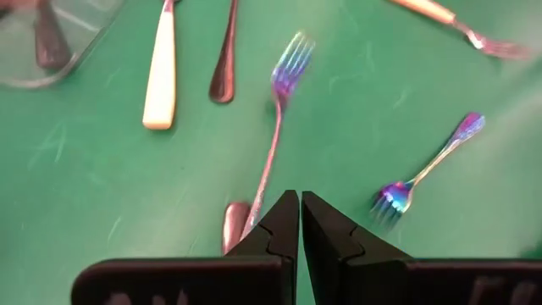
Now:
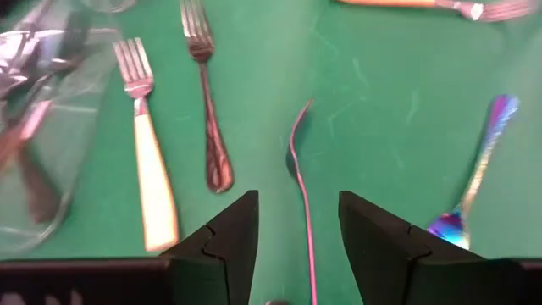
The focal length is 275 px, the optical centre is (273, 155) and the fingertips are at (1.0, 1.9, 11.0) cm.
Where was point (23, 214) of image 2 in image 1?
[28, 56]
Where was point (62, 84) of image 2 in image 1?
out of view
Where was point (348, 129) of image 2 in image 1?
[343, 93]
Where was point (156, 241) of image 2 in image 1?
[151, 118]
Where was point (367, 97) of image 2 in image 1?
[368, 76]
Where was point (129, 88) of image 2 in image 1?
out of view
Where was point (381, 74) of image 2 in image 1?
[386, 62]
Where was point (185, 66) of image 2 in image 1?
out of view
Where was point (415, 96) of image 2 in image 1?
[406, 90]
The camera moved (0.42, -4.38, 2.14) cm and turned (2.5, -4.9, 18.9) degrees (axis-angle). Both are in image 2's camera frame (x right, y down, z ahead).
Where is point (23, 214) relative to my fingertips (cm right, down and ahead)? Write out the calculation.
In image 1: (28, 56)
Lens distortion: small
With the camera's turn undone = (28, 56) rotated by (-2.5, 4.9, -18.9) degrees = (54, 150)
Parallax in y = 150 − 214 = -64 px
Pixels from centre = 150 − 155 = -5 px
Depth = (focal length × move down − pixels from centre × move ahead) ÷ parallax = (275 × (-4.38) − (-5) × 2.14) ÷ (-64) = (-1204.5 − (-10.7)) ÷ (-64) = -1193.8 ÷ (-64) = 18.7 cm
Right of the camera ≈ -17.3 cm
Down from the camera ≈ 4.1 cm
From the fingertips = (right, down, depth) − fingertips = (-17.3, 4.1, 18.7) − (1.0, 1.9, 11.0) = (-18.3, 2.2, 7.7) cm
Between the fingers? no
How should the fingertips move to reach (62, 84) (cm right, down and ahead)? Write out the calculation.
In image 1: out of view, so can't triangulate
Depth by eye ≈ 24.3 cm
Right of the camera ≈ -18.9 cm
Down from the camera ≈ -6.3 cm
From the fingertips = (right, down, depth) − fingertips = (-18.9, -6.3, 24.3) − (1.0, 1.9, 11.0) = (-19.9, -8.2, 13.3) cm
Between the fingers? no
